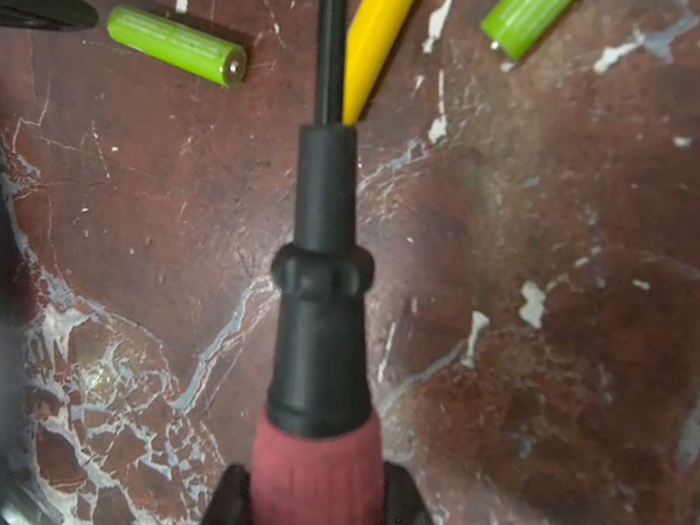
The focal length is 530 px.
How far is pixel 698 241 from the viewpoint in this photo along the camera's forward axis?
105 millimetres

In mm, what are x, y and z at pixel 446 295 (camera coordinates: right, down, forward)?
(21, 6, 126)

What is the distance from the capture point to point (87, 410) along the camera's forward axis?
0.593 ft

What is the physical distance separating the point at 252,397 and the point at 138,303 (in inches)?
1.83

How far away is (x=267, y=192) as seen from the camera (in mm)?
139

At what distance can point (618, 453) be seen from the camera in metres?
0.118

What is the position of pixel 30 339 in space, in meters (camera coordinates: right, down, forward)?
(-0.116, 0.026, 0.188)

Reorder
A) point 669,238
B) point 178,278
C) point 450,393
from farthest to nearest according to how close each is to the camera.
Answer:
point 178,278 → point 450,393 → point 669,238

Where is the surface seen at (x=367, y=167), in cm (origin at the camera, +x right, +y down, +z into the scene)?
(0.4, -2.2, 12.7)

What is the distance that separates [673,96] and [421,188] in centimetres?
5.1

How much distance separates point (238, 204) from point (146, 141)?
0.037 meters

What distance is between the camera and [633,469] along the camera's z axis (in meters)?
0.118

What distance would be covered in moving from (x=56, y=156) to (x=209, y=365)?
84 millimetres

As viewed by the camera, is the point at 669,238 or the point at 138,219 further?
the point at 138,219

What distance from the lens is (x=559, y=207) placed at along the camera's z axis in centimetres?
11.3

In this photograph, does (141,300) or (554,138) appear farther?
(141,300)

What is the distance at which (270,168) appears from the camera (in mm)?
137

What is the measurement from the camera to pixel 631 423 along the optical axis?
4.58 inches

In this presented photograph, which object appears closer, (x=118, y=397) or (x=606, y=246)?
(x=606, y=246)

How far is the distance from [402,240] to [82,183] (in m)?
0.109

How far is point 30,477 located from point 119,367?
0.222ft

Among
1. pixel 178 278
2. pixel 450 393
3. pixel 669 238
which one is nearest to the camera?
pixel 669 238

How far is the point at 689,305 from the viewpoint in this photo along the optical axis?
108 millimetres
